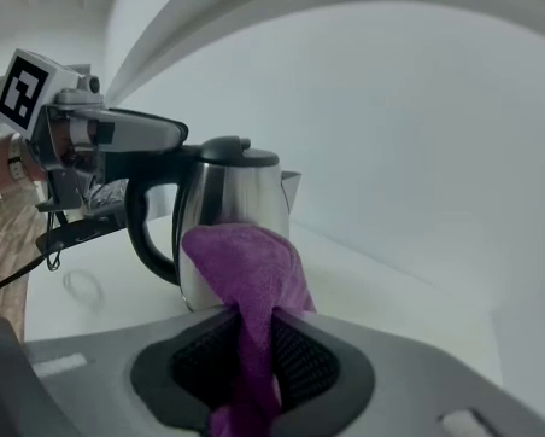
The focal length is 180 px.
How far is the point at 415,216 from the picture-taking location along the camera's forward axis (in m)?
0.372

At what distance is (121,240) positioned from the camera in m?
0.374

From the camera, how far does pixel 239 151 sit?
0.570ft

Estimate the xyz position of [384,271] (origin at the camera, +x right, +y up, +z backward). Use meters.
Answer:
(0.283, -0.132, -0.418)

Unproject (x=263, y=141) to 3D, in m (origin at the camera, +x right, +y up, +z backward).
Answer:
(-0.027, 0.249, -0.561)

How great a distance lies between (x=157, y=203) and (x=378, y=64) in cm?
130.5

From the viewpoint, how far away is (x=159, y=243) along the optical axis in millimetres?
406

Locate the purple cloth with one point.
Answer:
(240, 258)

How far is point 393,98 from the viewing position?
0.301 meters

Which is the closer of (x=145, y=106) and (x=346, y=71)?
(x=346, y=71)

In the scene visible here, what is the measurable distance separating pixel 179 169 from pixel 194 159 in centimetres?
2.5

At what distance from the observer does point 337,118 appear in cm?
40.3

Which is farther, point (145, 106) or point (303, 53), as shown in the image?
point (145, 106)

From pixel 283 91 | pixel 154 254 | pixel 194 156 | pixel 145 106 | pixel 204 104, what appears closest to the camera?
pixel 194 156

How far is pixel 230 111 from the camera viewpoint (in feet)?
1.945

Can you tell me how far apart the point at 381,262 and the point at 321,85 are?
1.579 feet

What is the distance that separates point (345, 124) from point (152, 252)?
0.476 meters

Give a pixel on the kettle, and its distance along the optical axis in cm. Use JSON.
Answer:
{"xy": [228, 191], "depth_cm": 17.6}

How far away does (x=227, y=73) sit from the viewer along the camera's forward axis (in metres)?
0.533
